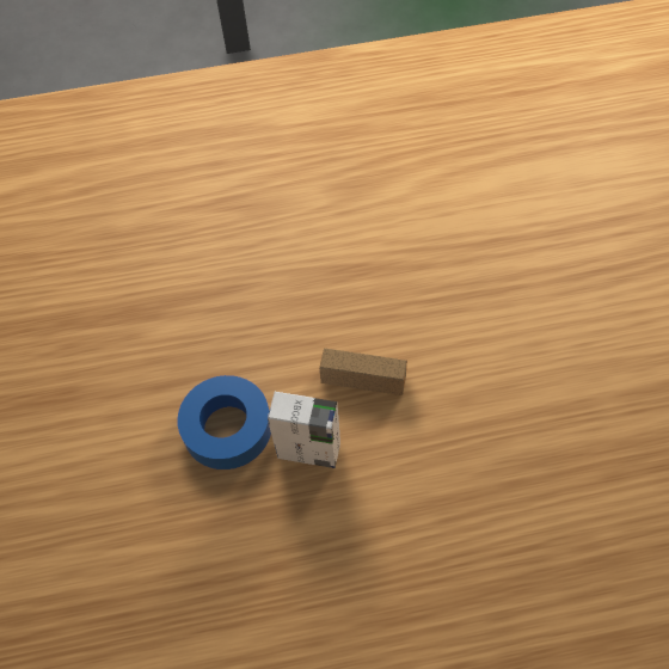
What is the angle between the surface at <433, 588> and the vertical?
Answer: roughly 90 deg
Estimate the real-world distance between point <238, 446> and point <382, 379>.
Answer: roughly 10.7 cm
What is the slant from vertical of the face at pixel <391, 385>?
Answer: roughly 0 deg
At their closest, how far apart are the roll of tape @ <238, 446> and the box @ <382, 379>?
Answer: roughly 4.2 cm
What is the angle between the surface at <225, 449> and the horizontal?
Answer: roughly 0 deg
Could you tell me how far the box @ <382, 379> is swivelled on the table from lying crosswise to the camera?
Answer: roughly 11 deg
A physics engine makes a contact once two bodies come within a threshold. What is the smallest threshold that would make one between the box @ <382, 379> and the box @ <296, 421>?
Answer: roughly 4.2 cm
